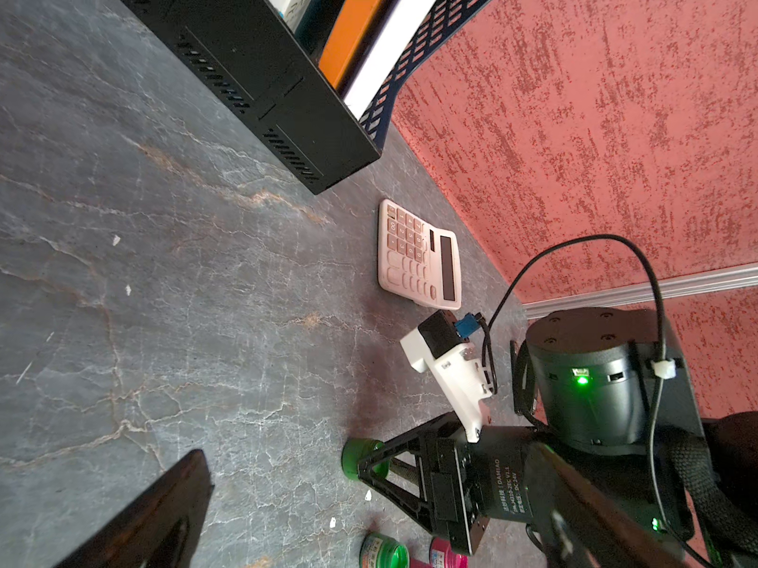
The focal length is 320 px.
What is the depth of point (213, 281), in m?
0.23
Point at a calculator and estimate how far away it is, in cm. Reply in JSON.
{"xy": [419, 273], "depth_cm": 42.9}
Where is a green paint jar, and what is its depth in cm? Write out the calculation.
Pixel: (378, 543)
Edge pixels: (361, 550), (407, 550)
Size in pixels = 407 - 361 = 46 px
True size ~ 4.1 cm
Depth = focal length * true size / size in pixels = 320 * 4.1 / 46 = 28.5 cm
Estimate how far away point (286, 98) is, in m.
0.26
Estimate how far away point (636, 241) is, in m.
0.67
